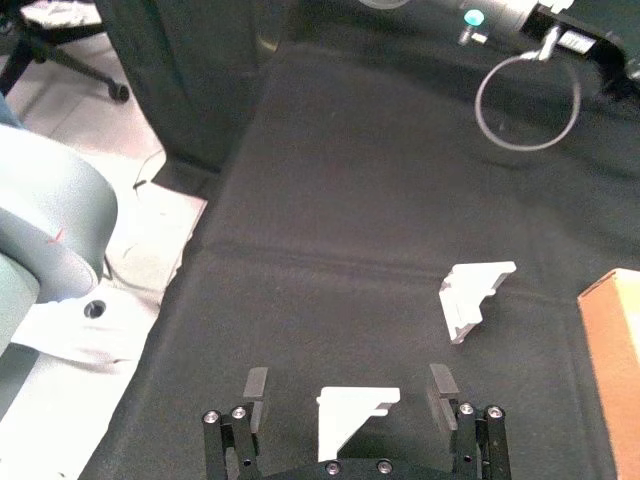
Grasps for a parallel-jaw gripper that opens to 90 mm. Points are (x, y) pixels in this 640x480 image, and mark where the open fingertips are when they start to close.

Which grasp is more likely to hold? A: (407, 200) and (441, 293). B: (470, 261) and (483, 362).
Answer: B

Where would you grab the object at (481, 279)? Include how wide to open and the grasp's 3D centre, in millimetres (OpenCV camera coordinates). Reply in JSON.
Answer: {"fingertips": [[432, 270], [487, 321]], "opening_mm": 47, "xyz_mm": [93, 36, 263]}

